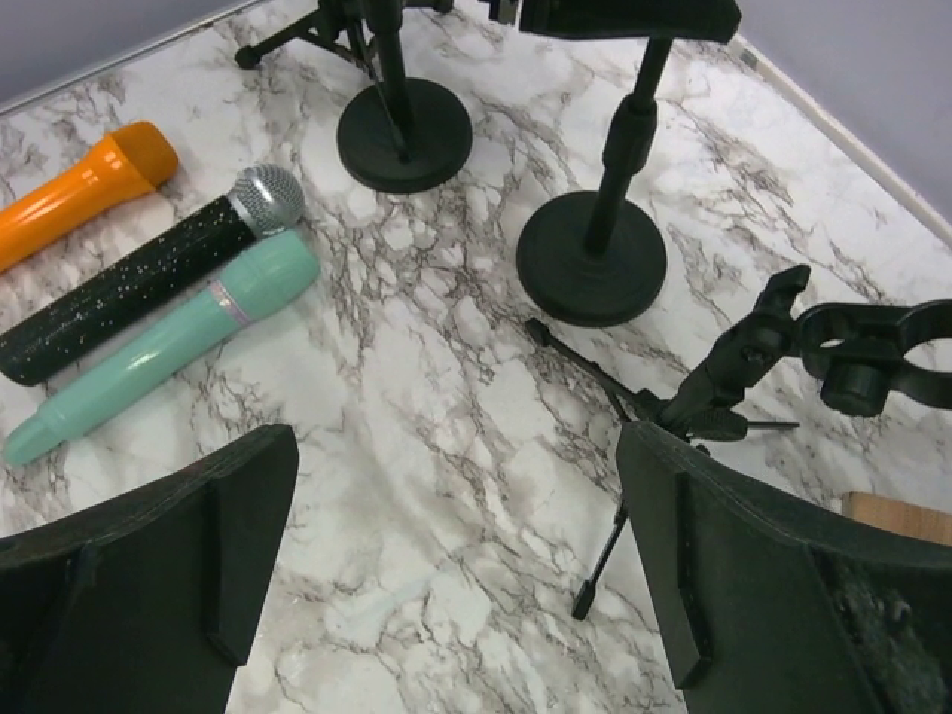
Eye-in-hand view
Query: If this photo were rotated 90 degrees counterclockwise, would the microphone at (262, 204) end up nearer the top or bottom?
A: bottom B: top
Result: A
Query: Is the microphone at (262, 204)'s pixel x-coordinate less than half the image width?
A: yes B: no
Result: A
